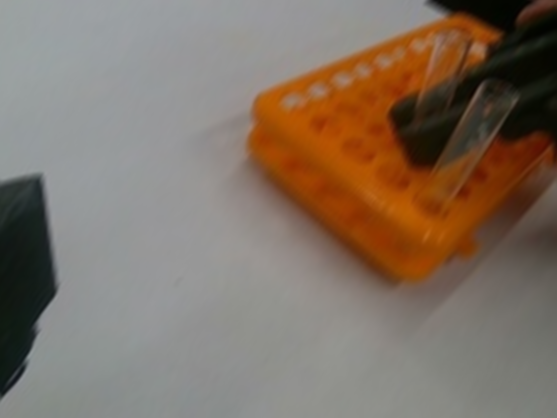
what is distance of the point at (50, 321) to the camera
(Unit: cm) Maybe 22.2 centimetres.
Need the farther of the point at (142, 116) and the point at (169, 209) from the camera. The point at (142, 116) is further away.
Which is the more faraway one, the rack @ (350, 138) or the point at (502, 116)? I'd go with the rack @ (350, 138).
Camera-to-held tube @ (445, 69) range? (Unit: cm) Estimated at 24.3 centimetres.
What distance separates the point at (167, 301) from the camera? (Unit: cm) That's 24.2 centimetres.
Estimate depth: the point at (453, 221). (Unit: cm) That's 25.3 centimetres.
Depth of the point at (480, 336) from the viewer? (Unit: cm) Maybe 27.3 centimetres.
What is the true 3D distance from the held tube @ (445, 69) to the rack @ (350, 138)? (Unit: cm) That's roughly 5.8 centimetres.
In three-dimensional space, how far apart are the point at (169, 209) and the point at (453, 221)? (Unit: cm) Roughly 14.2 centimetres in a straight line.
